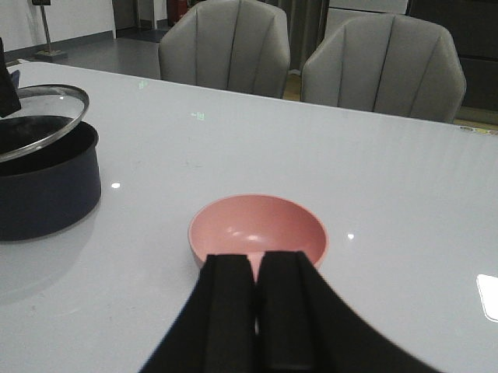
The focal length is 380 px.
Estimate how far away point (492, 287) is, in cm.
40.6
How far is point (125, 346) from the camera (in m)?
0.317
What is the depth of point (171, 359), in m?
0.069
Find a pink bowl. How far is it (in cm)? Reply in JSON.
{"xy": [250, 224], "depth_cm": 41.8}
